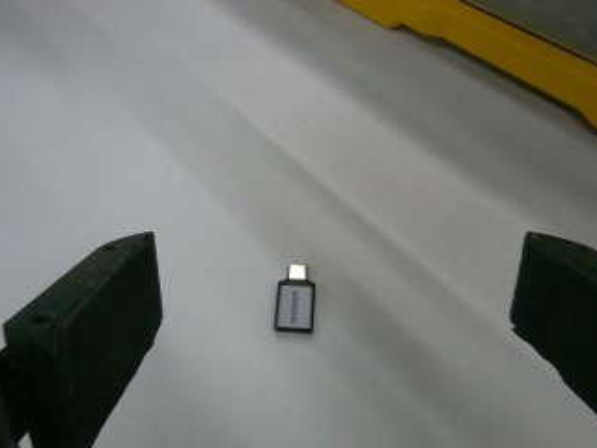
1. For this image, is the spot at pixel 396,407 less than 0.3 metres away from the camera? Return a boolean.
true
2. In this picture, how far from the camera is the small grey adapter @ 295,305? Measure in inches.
approx. 5.9 inches
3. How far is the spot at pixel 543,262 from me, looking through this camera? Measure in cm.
approx. 8.5 centimetres
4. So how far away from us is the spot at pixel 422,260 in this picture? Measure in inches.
approx. 6.3 inches
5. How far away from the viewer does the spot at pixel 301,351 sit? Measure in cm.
approx. 14.6 centimetres
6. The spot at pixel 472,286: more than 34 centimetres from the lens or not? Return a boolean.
false
